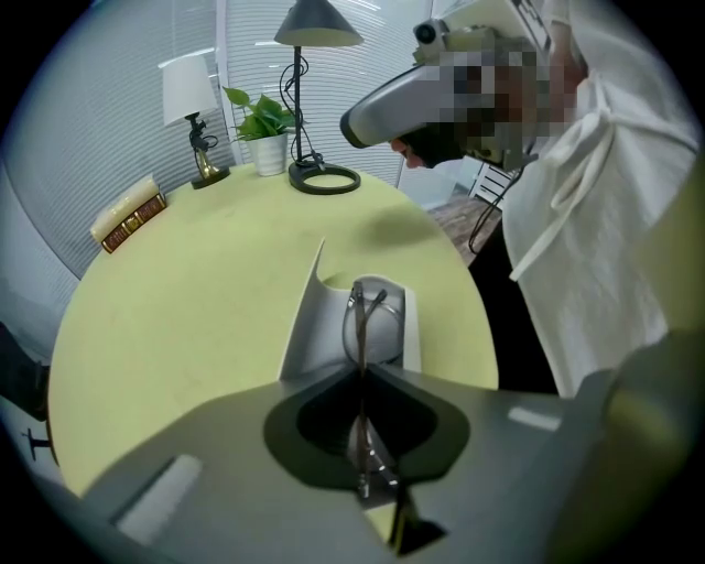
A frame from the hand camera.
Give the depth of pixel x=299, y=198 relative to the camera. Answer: Maybe 27.9 cm.
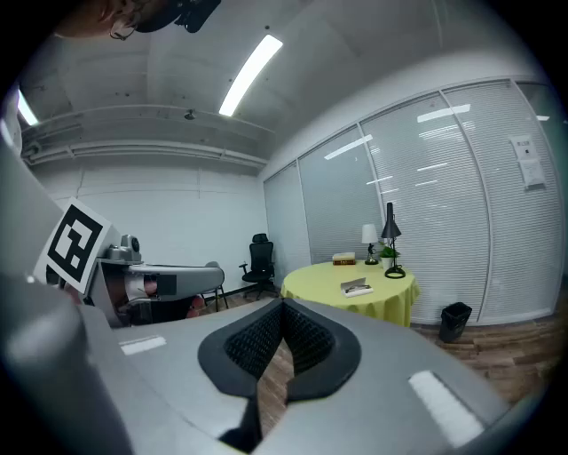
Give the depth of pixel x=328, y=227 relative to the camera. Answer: Maybe 178.6 cm.
